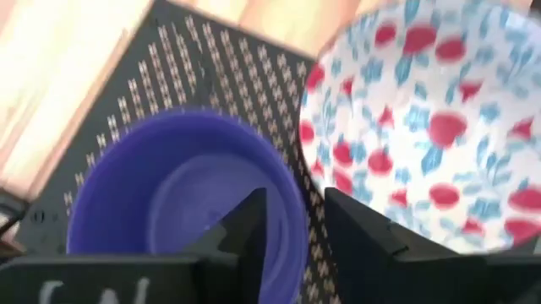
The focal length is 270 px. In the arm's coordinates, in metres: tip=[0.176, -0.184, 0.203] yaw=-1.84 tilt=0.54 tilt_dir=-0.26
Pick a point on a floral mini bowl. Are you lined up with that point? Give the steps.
Floral mini bowl: at (419, 127)
Going straight down, the gripper lands at: (289, 204)
Error right in the picture ≈ 0.073 m
Error up in the picture ≈ 0.042 m
Picture right, in the arm's axes = (cos(yaw), sin(yaw)) = (cos(-1.84), sin(-1.84)) = (-0.266, -0.964)
Picture up, in the arm's axes = (-sin(yaw), cos(yaw)) = (0.964, -0.266)
Move = error right × picture right + error up × picture up = 0.073 × (-0.266, -0.964) + 0.042 × (0.964, -0.266) = (0.021, -0.082) m
Goal = tip + move = (0.176, -0.184) + (0.021, -0.082) = (0.197, -0.266) m
Distance to move = √(0.021² + (-0.082)²) = 0.085 m
Lined up (within 0.02 m)? 0.085 ≥ 0.02, so no
